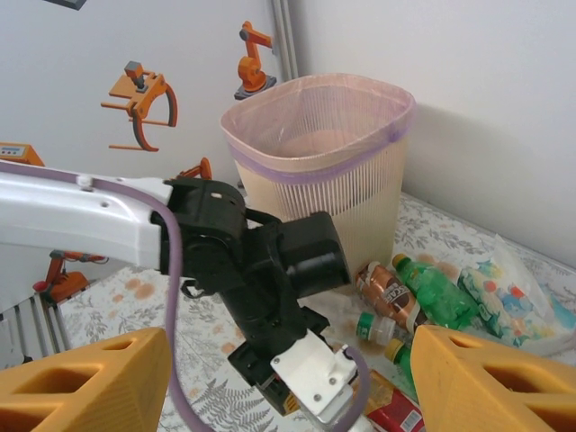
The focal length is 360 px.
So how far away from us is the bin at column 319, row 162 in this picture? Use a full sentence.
Measured from the camera, the bin at column 319, row 162 is 42.0 cm away.
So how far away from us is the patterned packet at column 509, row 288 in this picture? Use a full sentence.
Measured from the camera, the patterned packet at column 509, row 288 is 49.9 cm away.
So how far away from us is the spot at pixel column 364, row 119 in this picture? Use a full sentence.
Measured from the camera, the spot at pixel column 364, row 119 is 60.3 cm away.
